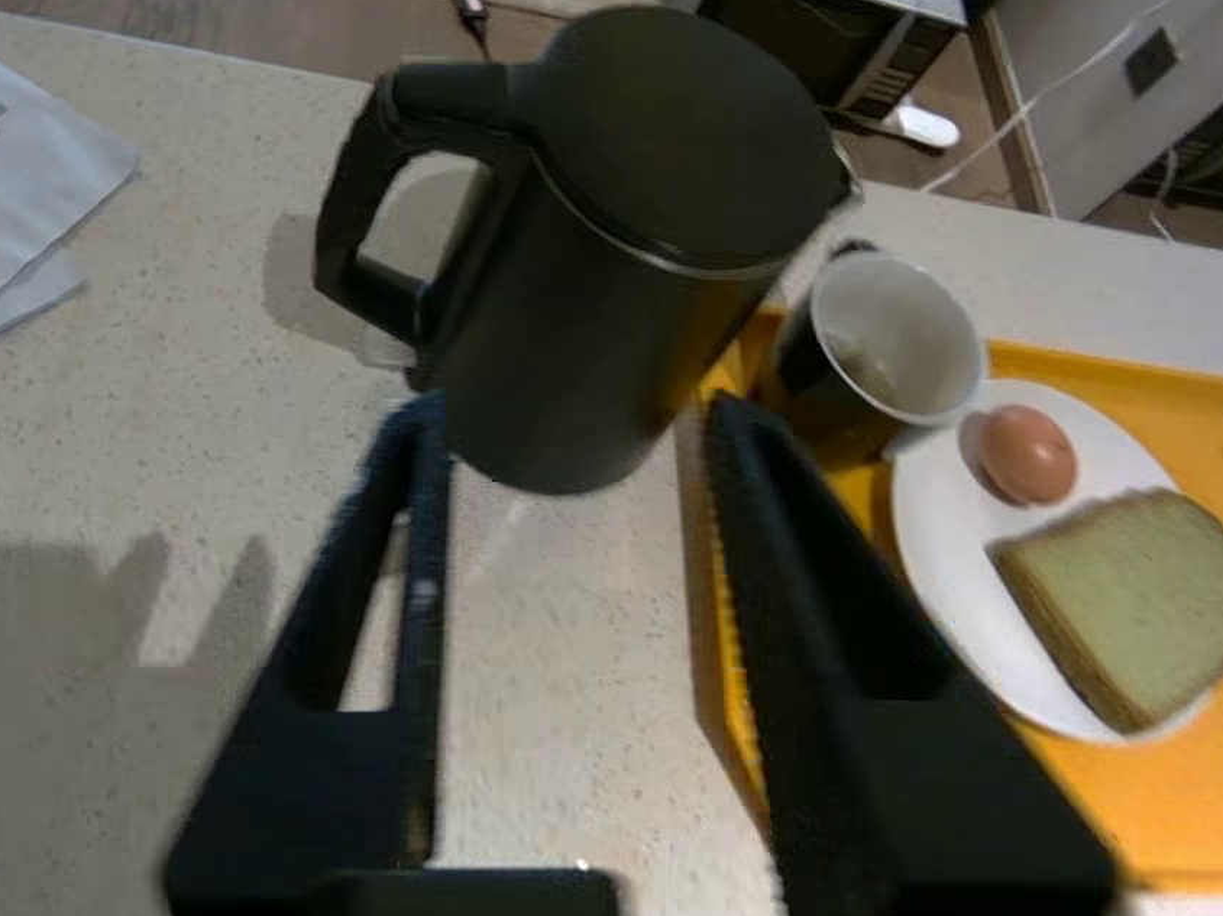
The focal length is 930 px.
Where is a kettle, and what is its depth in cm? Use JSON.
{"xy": [662, 181], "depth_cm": 31.1}
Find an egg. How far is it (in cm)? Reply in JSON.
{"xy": [1029, 456], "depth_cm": 49.1}
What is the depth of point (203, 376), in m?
0.445
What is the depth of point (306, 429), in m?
0.446
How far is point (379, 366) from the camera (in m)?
0.470
